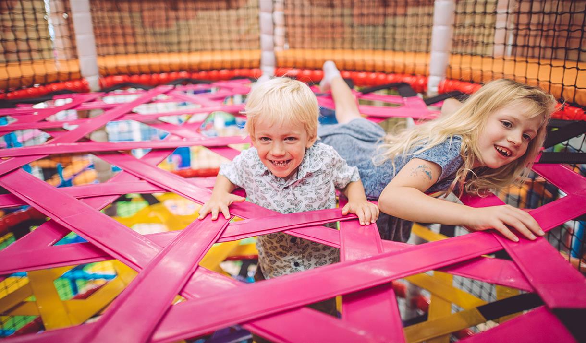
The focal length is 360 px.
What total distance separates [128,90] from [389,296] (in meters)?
2.04

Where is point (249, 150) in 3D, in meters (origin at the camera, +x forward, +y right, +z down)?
(0.93, -0.11, -0.06)

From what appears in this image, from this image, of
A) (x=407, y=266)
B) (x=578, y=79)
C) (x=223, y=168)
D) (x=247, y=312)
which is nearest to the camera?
(x=247, y=312)

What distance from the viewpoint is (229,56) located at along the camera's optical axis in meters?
2.36

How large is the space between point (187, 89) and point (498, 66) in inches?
65.5

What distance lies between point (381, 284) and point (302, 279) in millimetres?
126

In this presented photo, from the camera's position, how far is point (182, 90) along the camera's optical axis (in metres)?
2.00

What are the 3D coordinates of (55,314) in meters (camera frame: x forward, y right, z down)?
(0.98, -0.65, 0.39)

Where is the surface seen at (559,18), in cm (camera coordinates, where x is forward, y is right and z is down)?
(236, 177, -101)

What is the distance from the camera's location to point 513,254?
0.64 meters

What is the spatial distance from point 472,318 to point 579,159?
0.56 meters

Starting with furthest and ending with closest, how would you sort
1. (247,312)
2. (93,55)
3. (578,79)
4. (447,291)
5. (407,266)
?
1. (93,55)
2. (578,79)
3. (447,291)
4. (407,266)
5. (247,312)

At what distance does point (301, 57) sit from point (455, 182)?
1.58m

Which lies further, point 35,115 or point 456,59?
point 456,59

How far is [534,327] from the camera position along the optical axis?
1.65ft

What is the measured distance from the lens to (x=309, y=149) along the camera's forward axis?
0.88 meters

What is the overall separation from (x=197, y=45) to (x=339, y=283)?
3.45 metres

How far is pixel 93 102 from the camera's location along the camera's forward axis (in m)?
1.69

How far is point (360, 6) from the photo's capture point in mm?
3234

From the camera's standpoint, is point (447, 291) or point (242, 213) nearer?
point (242, 213)

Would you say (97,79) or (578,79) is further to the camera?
(97,79)

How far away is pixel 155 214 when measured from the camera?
87.3 inches

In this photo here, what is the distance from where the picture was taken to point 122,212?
8.82ft
